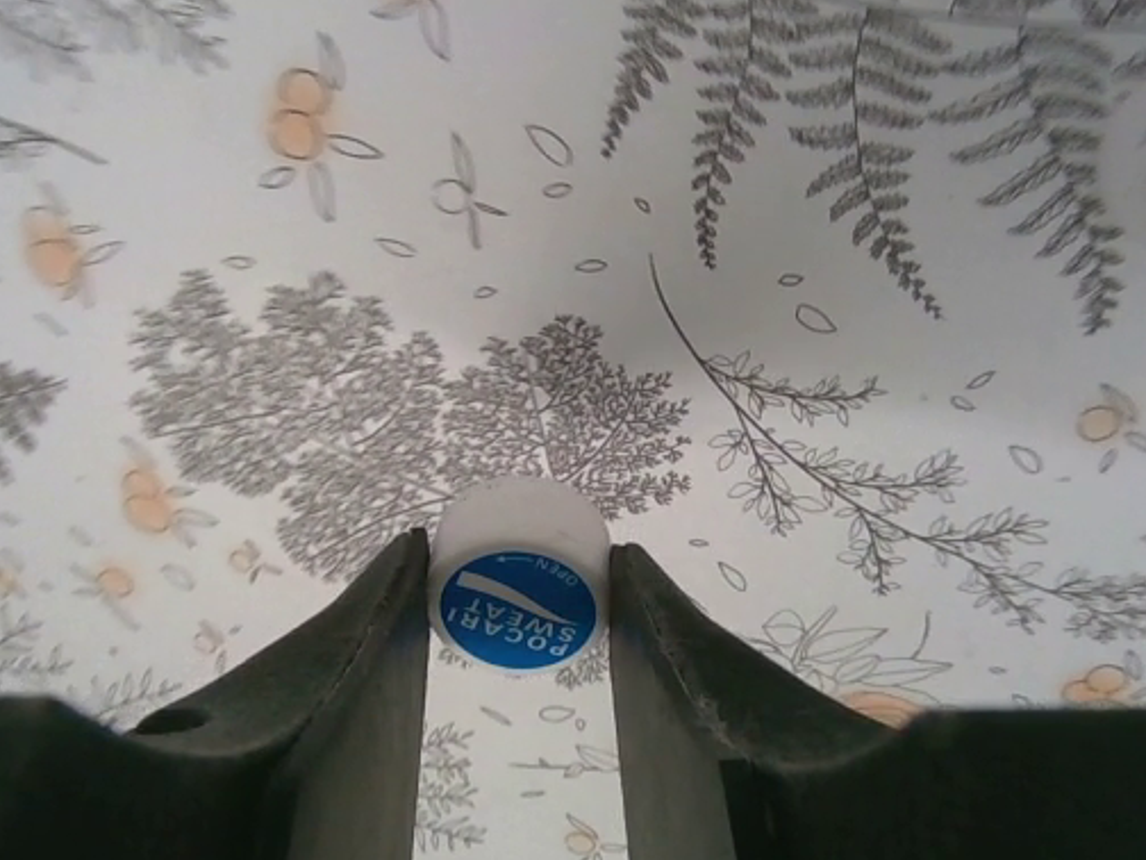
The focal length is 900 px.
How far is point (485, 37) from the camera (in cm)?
15.7
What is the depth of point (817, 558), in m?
0.191
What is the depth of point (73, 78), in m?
0.169
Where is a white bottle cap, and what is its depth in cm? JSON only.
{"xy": [519, 547], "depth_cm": 13.5}
